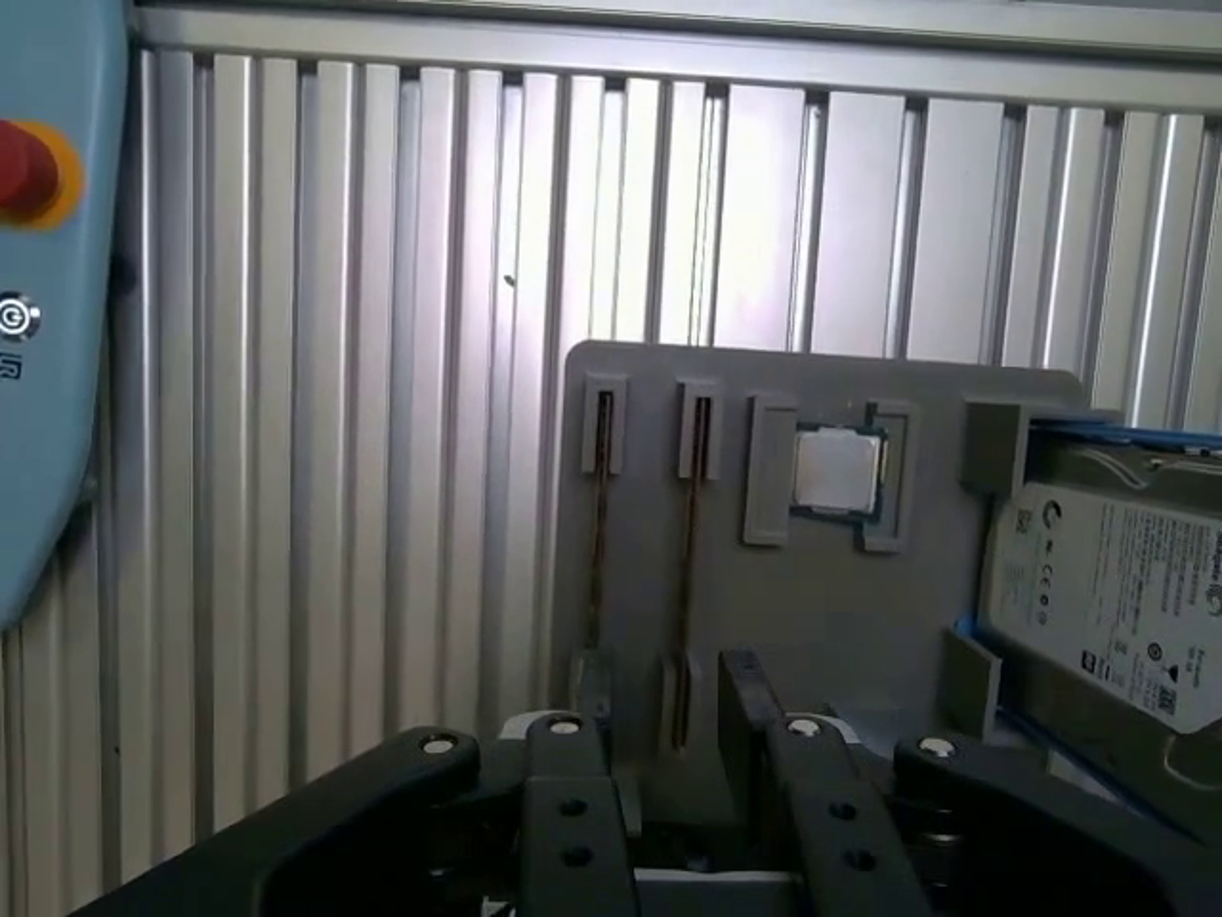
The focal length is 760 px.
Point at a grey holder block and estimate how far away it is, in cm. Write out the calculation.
Position in the image: (774, 411)
Edges: (765, 546), (775, 393)
Size in the image = sqrt((775 - 765)^2 + (546 - 393)^2) = 153 px
Real size ≈ 5.9 cm
Distance = focal length * real size / size in the image = 760 * 5.9 / 153 = 29.3 cm
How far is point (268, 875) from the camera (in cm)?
7.8
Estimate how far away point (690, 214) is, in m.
0.297
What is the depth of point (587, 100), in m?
0.292
